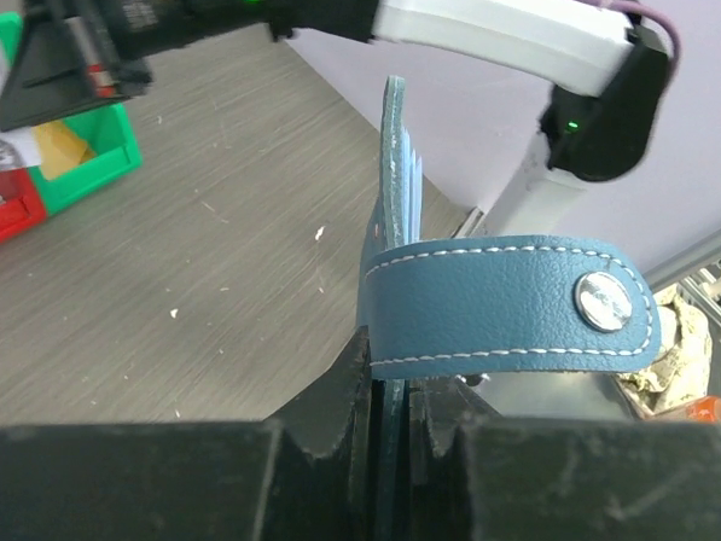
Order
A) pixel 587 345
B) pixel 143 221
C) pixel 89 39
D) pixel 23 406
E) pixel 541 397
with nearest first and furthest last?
pixel 587 345, pixel 89 39, pixel 23 406, pixel 143 221, pixel 541 397

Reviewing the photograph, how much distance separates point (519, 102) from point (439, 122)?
0.460ft

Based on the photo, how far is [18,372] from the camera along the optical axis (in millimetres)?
459

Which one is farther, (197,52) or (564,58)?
(197,52)

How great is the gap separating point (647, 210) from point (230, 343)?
652 millimetres

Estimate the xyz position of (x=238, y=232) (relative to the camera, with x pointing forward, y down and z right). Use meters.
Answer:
(0.652, -0.046, -0.148)

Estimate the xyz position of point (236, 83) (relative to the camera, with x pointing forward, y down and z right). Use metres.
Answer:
(0.787, -0.276, -0.182)

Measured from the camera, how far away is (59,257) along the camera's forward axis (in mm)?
527

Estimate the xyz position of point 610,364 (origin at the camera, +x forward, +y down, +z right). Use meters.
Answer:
(0.075, 0.014, 0.037)

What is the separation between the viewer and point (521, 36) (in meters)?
0.35

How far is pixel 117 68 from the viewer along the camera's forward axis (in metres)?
0.36

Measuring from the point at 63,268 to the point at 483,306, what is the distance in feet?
1.76

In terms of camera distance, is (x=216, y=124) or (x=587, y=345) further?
(x=216, y=124)

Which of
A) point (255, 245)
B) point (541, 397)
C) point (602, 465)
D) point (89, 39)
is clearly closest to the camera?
point (602, 465)

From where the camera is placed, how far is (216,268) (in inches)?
23.98

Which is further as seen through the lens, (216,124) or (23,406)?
(216,124)

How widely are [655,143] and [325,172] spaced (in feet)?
1.60

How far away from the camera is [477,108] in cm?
83.4

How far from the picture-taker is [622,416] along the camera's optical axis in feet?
2.80

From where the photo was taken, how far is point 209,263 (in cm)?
60.8

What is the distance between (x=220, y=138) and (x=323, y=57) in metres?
0.30

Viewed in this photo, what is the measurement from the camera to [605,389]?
867mm

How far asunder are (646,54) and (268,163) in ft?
1.68
